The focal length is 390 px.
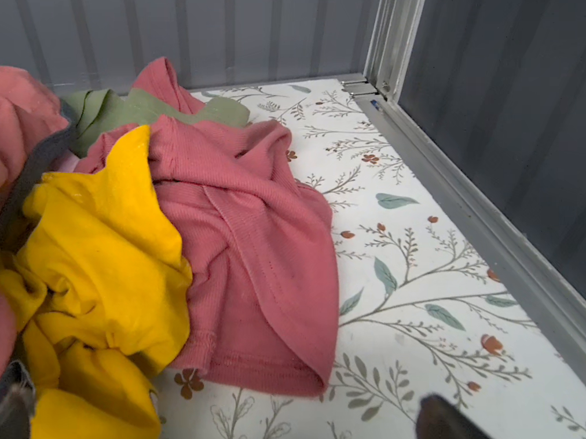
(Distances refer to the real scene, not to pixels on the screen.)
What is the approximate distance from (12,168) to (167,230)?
0.315 feet

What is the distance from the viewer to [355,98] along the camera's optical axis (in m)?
0.489

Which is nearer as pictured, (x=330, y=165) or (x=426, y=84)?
(x=330, y=165)

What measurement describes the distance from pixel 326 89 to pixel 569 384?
0.330 metres

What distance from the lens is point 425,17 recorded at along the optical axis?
1.532ft

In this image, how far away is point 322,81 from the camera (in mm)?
474

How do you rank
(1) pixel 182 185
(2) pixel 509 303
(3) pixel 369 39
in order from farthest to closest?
(3) pixel 369 39
(2) pixel 509 303
(1) pixel 182 185

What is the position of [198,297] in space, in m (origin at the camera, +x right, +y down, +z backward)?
(-0.055, 0.041, -0.219)

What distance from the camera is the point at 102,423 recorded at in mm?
145

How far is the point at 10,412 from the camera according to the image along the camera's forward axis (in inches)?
3.12

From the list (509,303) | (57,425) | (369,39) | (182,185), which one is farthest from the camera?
(369,39)

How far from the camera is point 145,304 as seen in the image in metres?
0.179

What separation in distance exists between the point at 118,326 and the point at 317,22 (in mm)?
424

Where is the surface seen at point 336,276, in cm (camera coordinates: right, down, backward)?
(2.4, 3.2, -24.9)

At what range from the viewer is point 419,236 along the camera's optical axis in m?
0.310

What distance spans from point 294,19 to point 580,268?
35.9 centimetres

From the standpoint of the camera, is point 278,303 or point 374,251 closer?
point 278,303

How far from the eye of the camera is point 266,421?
0.206 meters

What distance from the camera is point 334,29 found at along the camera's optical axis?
49.1cm

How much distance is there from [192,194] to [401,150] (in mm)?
239

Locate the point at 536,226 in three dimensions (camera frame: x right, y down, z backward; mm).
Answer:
(200, 4, -374)

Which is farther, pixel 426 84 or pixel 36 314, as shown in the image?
pixel 426 84

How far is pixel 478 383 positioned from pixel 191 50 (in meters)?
0.413
